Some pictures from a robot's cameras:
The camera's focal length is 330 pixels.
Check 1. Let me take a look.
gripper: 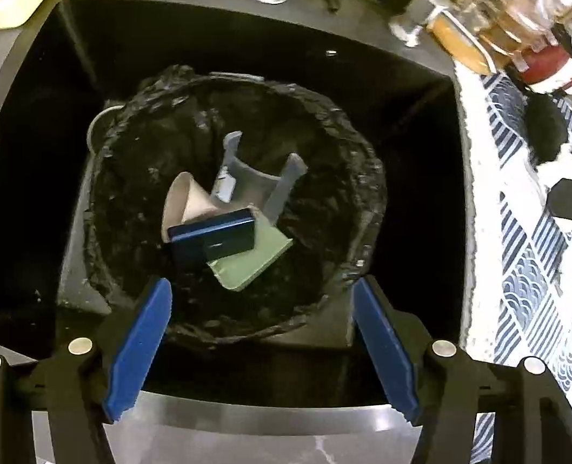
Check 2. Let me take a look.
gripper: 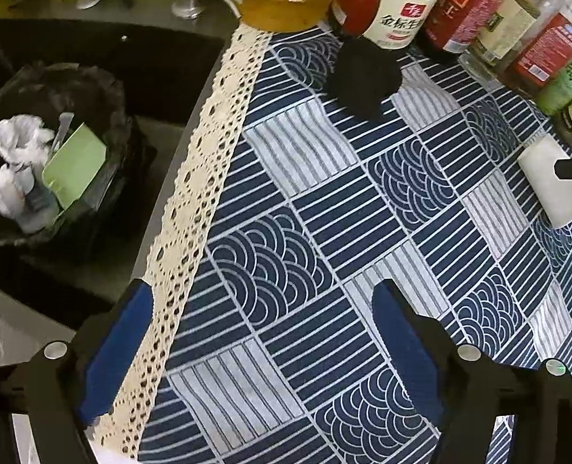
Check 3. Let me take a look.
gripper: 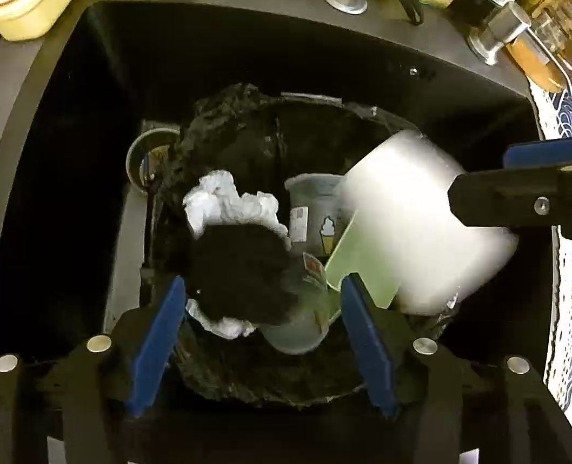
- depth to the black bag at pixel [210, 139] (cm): 24
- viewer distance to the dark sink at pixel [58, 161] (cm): 20
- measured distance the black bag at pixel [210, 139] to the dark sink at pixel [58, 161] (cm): 12
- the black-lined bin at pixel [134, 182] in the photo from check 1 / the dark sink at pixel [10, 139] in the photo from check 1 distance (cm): 14
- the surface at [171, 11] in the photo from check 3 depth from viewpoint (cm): 20
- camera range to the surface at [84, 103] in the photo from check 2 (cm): 34
